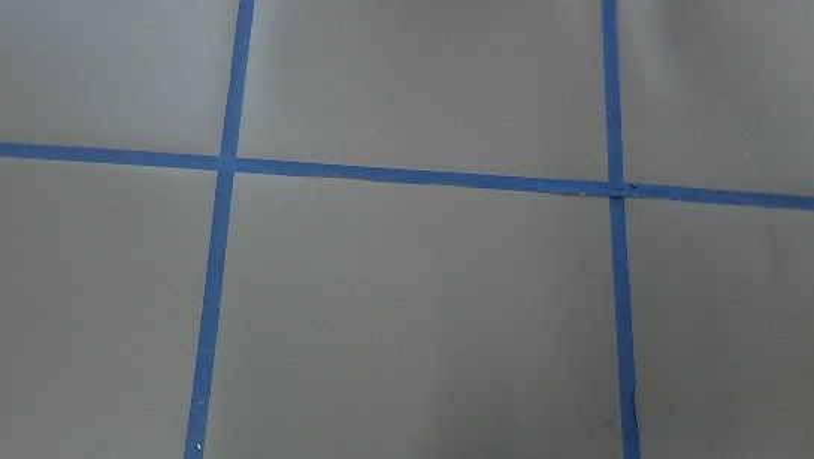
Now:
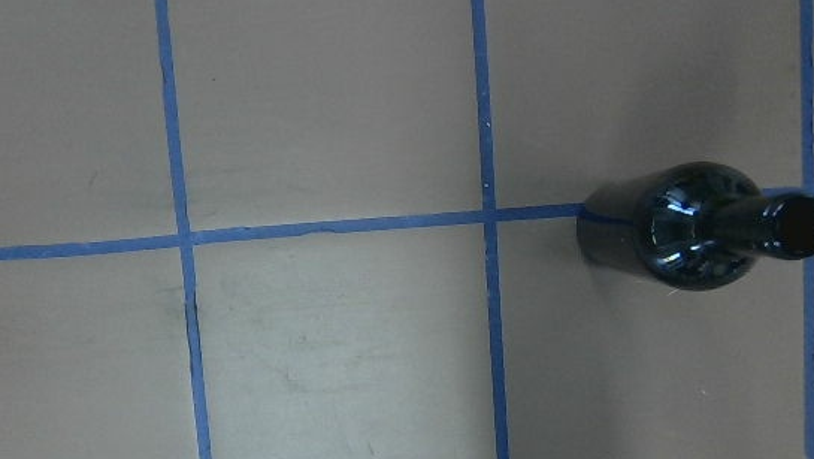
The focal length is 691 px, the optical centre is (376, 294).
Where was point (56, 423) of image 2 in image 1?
out of view
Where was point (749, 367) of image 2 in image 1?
out of view
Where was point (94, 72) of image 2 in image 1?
out of view
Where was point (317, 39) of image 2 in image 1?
out of view
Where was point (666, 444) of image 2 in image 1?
out of view
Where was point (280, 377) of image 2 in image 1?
out of view
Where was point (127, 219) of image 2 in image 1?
out of view
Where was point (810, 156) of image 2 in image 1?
out of view
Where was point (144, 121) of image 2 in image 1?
out of view
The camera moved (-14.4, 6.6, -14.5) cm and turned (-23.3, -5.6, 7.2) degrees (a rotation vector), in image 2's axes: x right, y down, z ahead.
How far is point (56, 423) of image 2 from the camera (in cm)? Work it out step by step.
In image 1: out of view, so can't triangulate
Estimated depth ≈ 57.2 cm
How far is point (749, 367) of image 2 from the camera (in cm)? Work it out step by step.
In image 1: out of view, so can't triangulate
Estimated depth ≈ 54.2 cm
